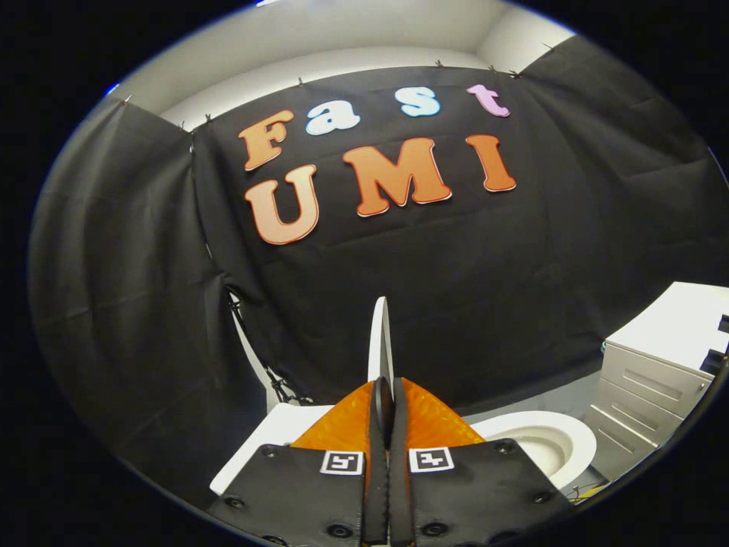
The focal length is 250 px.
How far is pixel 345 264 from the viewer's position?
977 mm

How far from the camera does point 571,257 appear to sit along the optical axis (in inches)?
34.23

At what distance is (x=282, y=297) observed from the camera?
1.06 m

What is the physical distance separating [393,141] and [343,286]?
71.3 centimetres

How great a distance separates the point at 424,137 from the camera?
869 mm

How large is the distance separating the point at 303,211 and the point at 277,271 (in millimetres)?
317

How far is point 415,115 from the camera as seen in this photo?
0.86m

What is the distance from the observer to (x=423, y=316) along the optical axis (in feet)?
3.17

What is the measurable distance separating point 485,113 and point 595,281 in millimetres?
1106

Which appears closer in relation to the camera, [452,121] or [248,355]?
[452,121]

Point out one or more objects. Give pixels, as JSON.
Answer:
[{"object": "toilet lid", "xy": [380, 339]}]

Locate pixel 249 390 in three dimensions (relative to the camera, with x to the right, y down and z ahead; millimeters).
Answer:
(-564, 625, 971)

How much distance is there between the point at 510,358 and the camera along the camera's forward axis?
95.2 centimetres

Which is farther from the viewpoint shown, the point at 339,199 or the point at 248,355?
the point at 248,355

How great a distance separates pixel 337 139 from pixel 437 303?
34.92 inches

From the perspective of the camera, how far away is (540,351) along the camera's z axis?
93.2 centimetres

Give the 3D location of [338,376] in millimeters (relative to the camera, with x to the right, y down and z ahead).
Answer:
(-136, 568, 1107)
